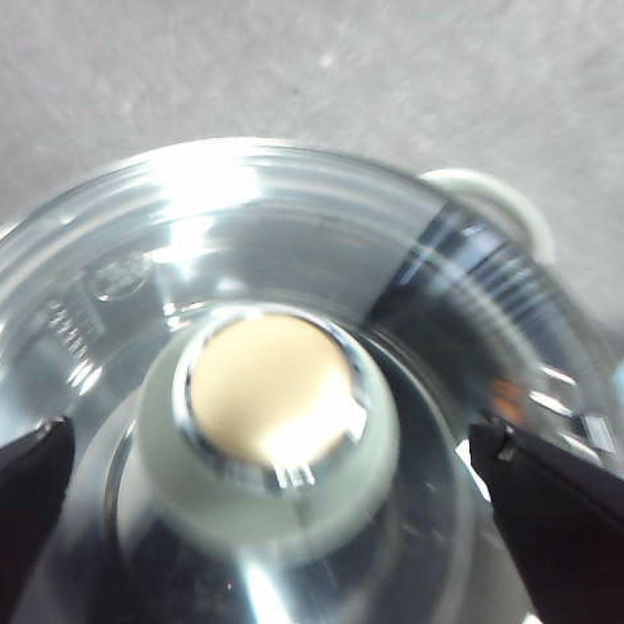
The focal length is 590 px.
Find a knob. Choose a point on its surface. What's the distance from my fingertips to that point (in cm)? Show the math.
Where the fingertips would meet: at (274, 432), depth: about 13.3 cm
Knob: at (265, 391), depth: about 14.1 cm
Forward = object depth - fingertip depth = 14.1 - 13.3 = 0.8 cm
Right of the fingertips: about -0.2 cm
Down from the fingertips: about -0.8 cm
Total distance = sqrt(forward^2 + right^2 + down^2) = sqrt(0.8^2 + (-0.2)^2 + (-0.8)^2) = 1.1 cm
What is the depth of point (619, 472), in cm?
19.6
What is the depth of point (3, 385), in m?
0.21
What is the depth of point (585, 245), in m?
0.39
